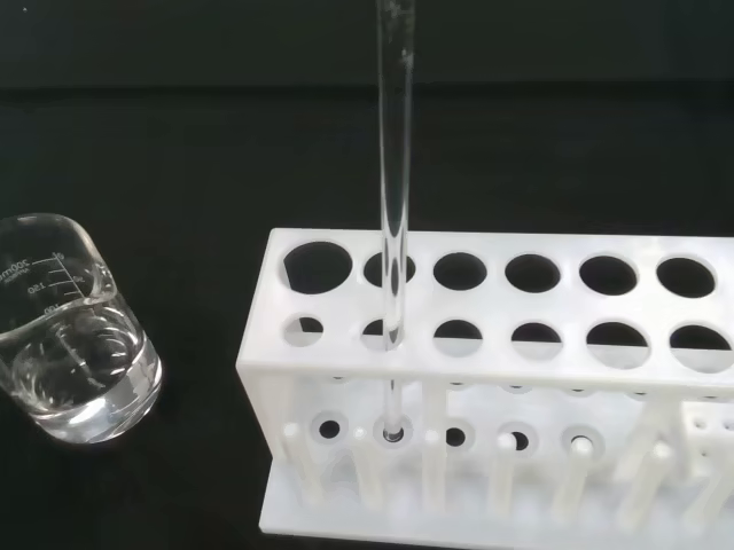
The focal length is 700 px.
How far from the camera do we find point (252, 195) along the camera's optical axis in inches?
17.47

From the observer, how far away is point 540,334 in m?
0.355

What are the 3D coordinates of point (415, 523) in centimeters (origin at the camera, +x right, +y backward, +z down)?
(1.9, -30.1, 10.6)

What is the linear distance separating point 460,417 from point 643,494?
0.289ft

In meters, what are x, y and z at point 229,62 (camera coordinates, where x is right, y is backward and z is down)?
(-0.107, -0.538, -0.163)

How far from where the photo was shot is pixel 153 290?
0.400m

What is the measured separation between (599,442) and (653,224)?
147mm

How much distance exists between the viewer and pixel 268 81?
519 mm

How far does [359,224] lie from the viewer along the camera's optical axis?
421 millimetres

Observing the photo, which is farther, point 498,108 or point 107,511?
point 498,108

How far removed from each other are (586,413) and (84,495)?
0.235 metres

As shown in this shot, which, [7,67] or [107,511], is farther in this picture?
[7,67]

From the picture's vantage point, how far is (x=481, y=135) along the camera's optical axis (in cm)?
46.3

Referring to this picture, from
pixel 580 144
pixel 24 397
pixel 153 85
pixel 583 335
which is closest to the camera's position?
pixel 583 335

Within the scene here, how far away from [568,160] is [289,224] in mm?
179

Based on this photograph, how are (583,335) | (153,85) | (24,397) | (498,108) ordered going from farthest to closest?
(153,85)
(498,108)
(24,397)
(583,335)

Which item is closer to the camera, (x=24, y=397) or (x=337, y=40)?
(x=24, y=397)

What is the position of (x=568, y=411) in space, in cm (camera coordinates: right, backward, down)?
(9.2, -32.8, 6.4)

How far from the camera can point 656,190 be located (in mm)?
419

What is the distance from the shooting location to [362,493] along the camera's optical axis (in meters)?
0.297

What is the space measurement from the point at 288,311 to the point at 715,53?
394mm

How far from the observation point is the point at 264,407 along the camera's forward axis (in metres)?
0.286

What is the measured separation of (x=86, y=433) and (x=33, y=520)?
0.043 m
